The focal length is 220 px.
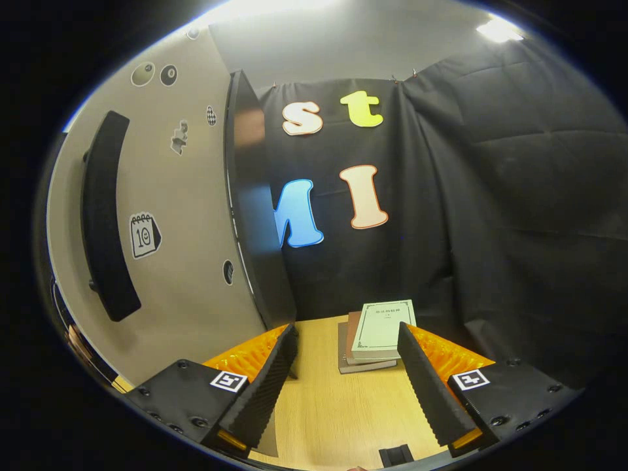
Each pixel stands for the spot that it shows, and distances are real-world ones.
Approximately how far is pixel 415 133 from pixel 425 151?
107mm

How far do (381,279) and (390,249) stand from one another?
0.135m

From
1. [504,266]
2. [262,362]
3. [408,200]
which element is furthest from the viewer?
[408,200]

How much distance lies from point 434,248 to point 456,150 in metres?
0.436

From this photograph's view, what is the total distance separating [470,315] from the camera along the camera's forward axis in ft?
1.806

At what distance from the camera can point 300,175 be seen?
0.783 meters

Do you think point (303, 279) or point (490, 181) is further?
point (303, 279)

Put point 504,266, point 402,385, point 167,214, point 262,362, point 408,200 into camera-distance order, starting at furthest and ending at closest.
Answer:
point 408,200 → point 504,266 → point 402,385 → point 167,214 → point 262,362

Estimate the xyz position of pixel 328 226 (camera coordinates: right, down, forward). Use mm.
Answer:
(54, -37, 769)

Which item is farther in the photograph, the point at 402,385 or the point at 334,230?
the point at 334,230

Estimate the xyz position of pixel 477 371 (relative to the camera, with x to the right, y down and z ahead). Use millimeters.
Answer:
(67, 68, 50)

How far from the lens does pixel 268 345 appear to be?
113 millimetres

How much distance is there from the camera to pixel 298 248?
0.777 meters

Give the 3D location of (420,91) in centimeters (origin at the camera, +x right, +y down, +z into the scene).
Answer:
(43.7, -74.6, 63.2)

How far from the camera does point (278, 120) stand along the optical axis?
2.626ft

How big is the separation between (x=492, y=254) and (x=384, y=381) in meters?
0.554

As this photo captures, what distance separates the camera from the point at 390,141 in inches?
29.40

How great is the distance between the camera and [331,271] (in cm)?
76.7

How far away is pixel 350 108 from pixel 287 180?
0.488m

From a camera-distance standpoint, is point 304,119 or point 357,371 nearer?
point 357,371

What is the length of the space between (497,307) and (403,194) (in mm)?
597

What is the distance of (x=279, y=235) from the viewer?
777mm

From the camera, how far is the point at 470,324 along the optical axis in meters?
0.529
